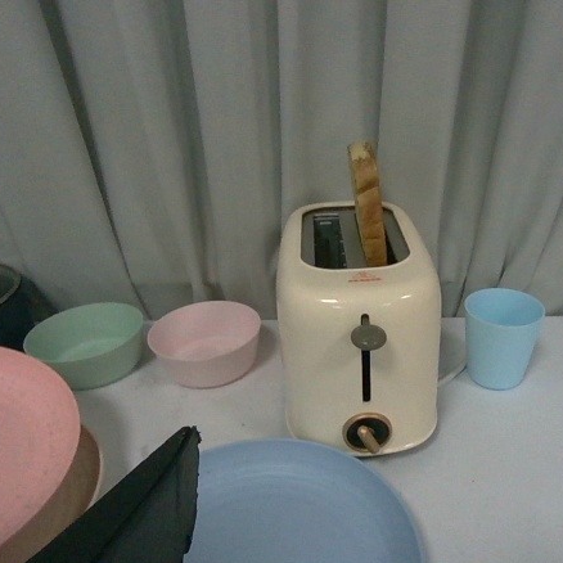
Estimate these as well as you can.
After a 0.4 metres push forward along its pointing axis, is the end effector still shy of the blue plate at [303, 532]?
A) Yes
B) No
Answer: B
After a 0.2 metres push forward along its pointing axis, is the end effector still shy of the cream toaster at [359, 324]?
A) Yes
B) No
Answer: A
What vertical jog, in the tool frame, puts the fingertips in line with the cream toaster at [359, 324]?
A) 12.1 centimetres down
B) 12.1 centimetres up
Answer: A
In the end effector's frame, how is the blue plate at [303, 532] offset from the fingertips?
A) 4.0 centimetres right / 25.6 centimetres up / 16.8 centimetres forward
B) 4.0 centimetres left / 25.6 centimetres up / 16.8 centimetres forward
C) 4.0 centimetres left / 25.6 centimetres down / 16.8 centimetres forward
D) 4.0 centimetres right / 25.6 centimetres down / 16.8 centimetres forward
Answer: C
